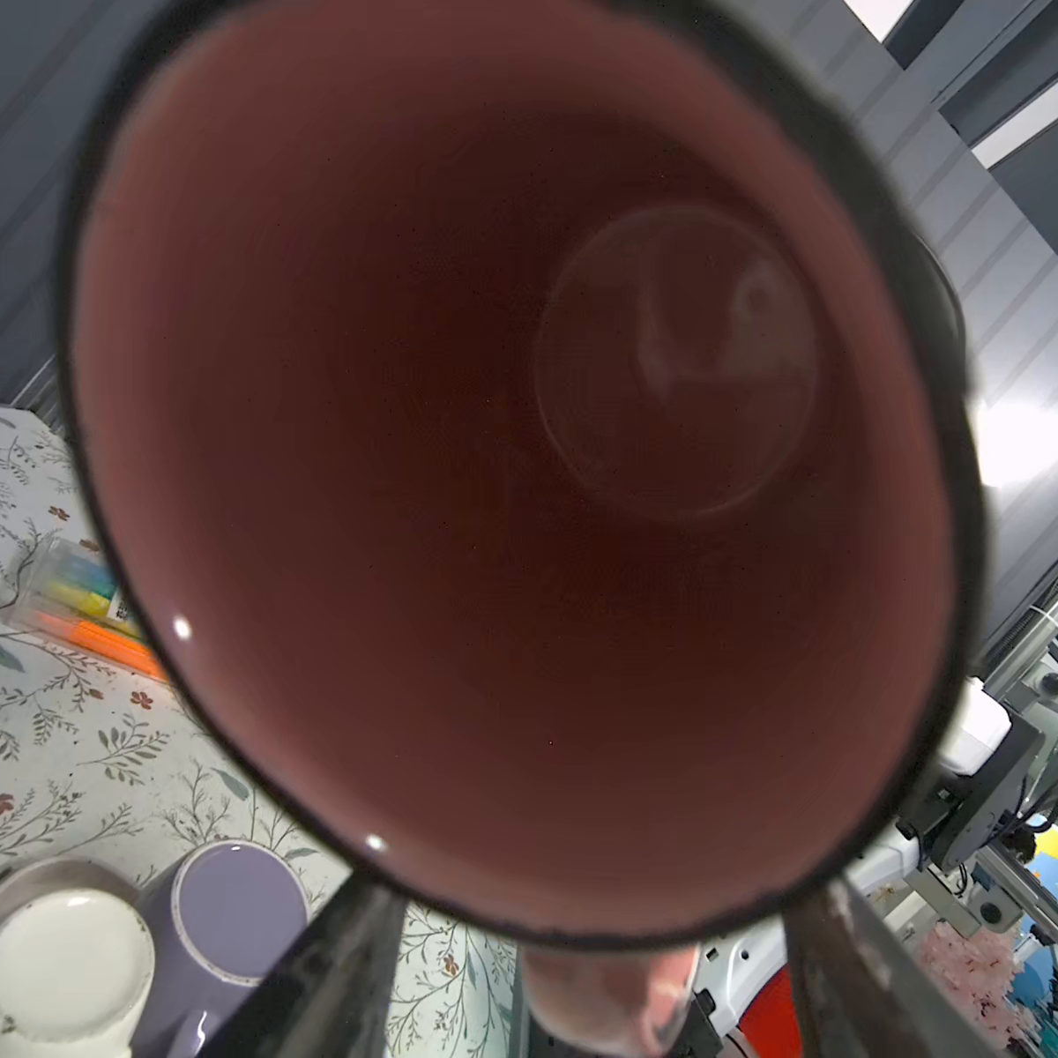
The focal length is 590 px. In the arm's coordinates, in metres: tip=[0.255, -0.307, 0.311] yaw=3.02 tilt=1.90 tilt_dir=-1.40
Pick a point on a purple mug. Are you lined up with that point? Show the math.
Purple mug: at (225, 909)
Where the gripper would land, going straight down: below the image
Gap right in the image ≈ -0.051 m
Gap up in the image ≈ 0.183 m
Image right, in the arm's axes = (cos(yaw), sin(yaw)) = (cos(3.02), sin(3.02)) = (-0.993, 0.121)
Image up, in the arm's axes = (-sin(yaw), cos(yaw)) = (-0.121, -0.993)
Move = gap right * image right + gap up * image up = -0.051 * (-0.993, 0.121) + 0.183 * (-0.121, -0.993) = (0.028, -0.188) m
Target = tip + move = (0.255, -0.307) + (0.028, -0.188) = (0.283, -0.495) m
Length of the move = sqrt(0.028^2 + (-0.188)^2) = 0.190 m
Lined up (within 0.02 m)? 0.190 >= 0.02, so no
